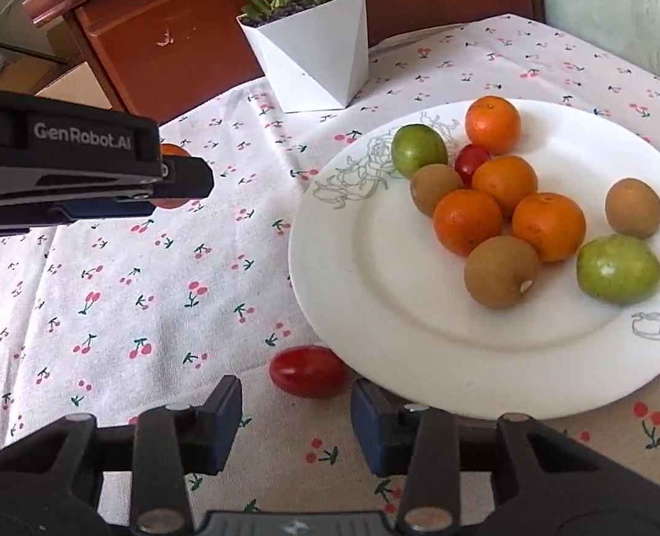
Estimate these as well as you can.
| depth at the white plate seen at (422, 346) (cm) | 17 |
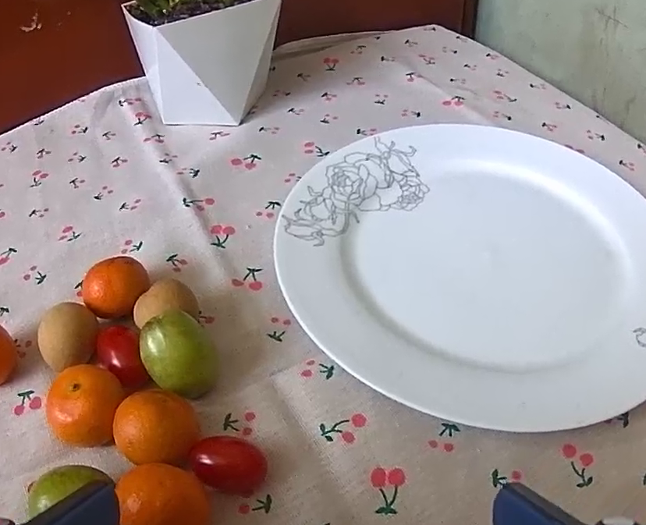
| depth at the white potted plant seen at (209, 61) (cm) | 34 |
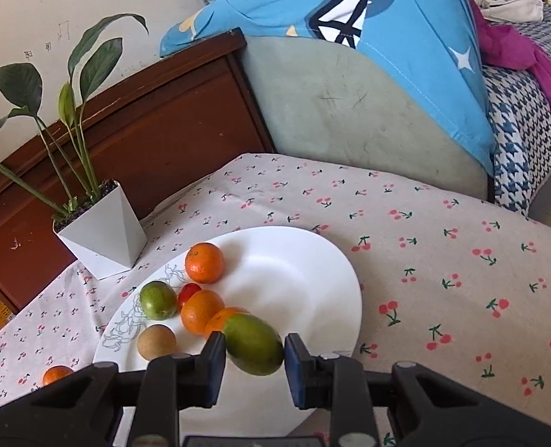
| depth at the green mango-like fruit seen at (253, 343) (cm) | 13 |
